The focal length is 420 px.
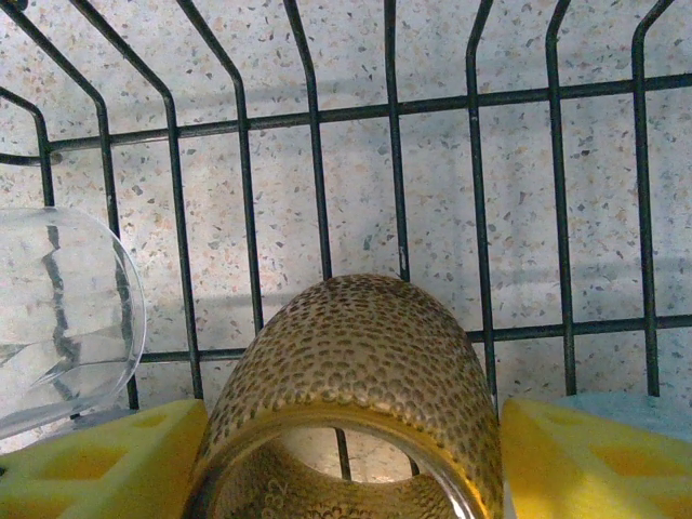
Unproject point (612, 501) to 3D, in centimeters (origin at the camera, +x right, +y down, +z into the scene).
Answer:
(3.5, 3.2, 5.6)

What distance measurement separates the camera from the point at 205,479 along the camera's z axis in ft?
0.24

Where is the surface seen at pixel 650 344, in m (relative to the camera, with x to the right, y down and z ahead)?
(0.095, 0.025, 0.131)

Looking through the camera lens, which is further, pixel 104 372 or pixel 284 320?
pixel 104 372

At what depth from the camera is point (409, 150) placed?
16.3 cm

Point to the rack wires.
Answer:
(393, 108)

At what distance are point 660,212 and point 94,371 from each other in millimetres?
204

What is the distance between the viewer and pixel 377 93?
6.41 inches

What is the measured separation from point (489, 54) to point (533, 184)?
0.05 metres

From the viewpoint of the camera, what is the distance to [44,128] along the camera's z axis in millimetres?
152

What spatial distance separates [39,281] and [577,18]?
19.8 cm

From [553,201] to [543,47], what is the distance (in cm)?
5.7

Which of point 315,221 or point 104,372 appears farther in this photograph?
point 315,221

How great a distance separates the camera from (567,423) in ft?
0.25

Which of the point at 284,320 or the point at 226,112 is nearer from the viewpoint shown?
the point at 284,320

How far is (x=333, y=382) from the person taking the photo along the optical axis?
70 millimetres

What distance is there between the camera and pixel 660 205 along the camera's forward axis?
0.505 ft

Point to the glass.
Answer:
(60, 313)

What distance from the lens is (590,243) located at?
0.16 metres

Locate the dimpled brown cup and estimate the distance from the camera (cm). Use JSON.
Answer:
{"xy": [363, 358], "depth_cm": 7.5}
